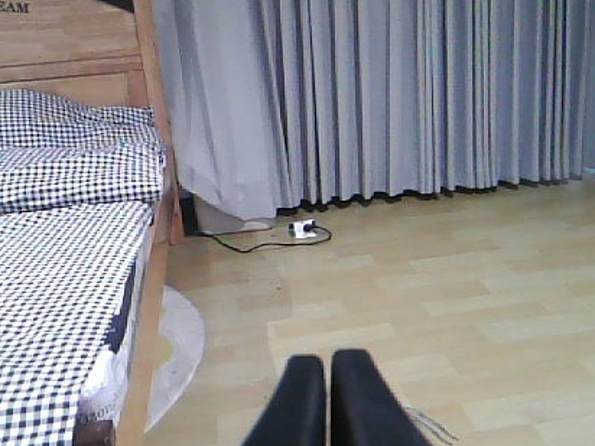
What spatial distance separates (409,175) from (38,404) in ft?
8.351

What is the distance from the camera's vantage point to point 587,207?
312.1 centimetres

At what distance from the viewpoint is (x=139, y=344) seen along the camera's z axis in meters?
1.449

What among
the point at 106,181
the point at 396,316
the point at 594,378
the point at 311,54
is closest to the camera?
the point at 594,378

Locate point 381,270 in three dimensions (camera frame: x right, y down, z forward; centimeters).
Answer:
(31.2, 17.6, 262.0)

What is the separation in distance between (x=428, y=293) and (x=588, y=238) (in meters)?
0.796

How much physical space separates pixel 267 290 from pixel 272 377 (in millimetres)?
586

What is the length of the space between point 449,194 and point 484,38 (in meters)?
0.737

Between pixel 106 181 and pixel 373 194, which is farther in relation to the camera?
pixel 373 194

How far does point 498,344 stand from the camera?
2.051 metres

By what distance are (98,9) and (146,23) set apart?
180mm

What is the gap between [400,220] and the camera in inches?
123.46

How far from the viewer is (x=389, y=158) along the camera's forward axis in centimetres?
331.1

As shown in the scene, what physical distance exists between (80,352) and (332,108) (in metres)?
2.234

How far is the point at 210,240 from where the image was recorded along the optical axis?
3074 millimetres

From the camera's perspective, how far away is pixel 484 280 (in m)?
2.466

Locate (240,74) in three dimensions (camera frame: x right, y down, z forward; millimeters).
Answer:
(-234, -618, 2983)

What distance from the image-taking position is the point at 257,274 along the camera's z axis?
268.1cm

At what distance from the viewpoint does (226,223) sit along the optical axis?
3124mm

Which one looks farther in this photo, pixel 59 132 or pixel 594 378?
pixel 59 132

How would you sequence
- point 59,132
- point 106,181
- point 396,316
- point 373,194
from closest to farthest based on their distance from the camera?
point 106,181
point 396,316
point 59,132
point 373,194

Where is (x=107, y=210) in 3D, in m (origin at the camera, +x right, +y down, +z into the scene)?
(-0.504, -0.035, 1.934)

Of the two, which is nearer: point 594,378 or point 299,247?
point 594,378
